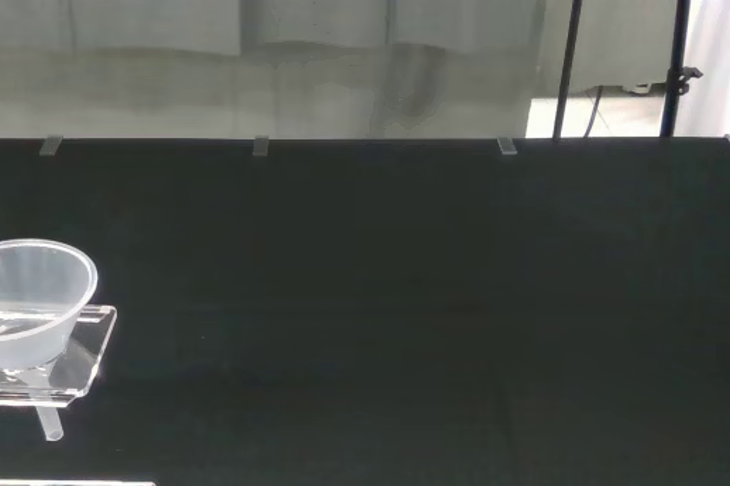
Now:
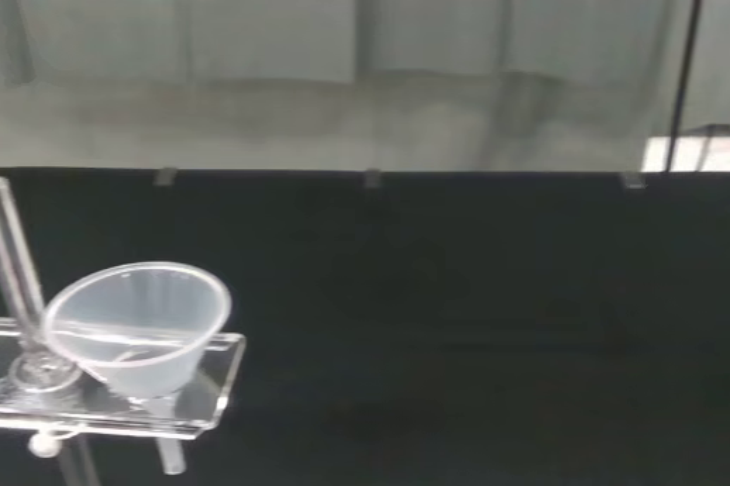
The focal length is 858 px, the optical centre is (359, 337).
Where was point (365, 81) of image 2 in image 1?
[255, 50]
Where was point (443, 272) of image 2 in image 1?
[329, 241]
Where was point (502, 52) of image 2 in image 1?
[387, 24]
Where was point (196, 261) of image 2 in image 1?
[86, 232]
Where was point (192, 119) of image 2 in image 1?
[81, 87]
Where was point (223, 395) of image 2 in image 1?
[96, 364]
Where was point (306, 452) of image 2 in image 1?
[193, 416]
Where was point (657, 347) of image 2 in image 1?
[524, 308]
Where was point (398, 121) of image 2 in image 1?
[289, 91]
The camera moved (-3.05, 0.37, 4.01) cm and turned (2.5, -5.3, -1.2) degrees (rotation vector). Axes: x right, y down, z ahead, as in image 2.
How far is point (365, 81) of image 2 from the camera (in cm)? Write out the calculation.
In image 1: (255, 50)
Lens distortion: small
Corrected for the turn = (255, 50) rotated by (-2.5, 5.3, 1.2) degrees = (341, 92)
Shift in x = 341 - 365 = -24 px
Pixels from centre = 341 - 359 = -18 px
Depth = (focal length * move right - pixels from centre * move ahead) / shift = (858 * (-3.05) - (-18) * 4.01) / (-24) = (-2616.9 - (-72.18)) / (-24) = -2544.72 / (-24) = 106.0 cm
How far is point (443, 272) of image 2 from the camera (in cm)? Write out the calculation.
In image 1: (329, 241)
Lens distortion: small
Corrected for the turn = (329, 241) rotated by (-2.5, 5.3, 1.2) degrees = (410, 279)
Shift in x = 410 - 443 = -33 px
Pixels from centre = 410 - 359 = 51 px
Depth = (focal length * move right - pixels from centre * move ahead) / shift = (858 * (-3.05) - 51 * 4.01) / (-33) = (-2616.9 - 204.51) / (-33) = -2821.41 / (-33) = 85.5 cm
